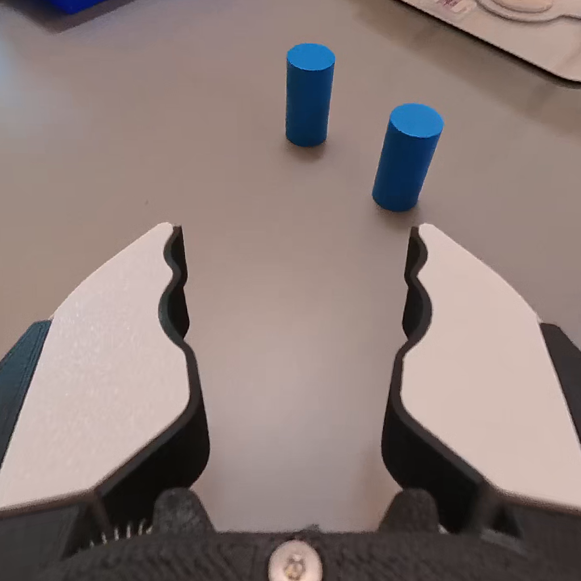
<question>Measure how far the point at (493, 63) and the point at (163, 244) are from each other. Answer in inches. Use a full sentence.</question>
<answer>distance from the point at (493, 63) to the point at (163, 244) is roughly 14.9 in</answer>
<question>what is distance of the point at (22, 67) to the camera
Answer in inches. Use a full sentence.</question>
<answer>The distance between the lens and the point at (22, 67) is 13.9 in.</answer>
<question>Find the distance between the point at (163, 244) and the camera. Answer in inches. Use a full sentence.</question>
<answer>The range from the camera to the point at (163, 244) is 4.4 in.</answer>
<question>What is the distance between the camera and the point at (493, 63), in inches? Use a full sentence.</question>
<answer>Measured from the camera, the point at (493, 63) is 14.6 in away.</answer>
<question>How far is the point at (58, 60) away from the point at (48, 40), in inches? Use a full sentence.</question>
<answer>The straight-line distance between the point at (58, 60) and the point at (48, 40) is 1.4 in.</answer>
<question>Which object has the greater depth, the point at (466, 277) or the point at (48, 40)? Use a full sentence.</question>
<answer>Between the point at (466, 277) and the point at (48, 40), the greater distance from the camera belongs to the point at (48, 40).</answer>
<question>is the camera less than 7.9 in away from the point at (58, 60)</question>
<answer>no</answer>
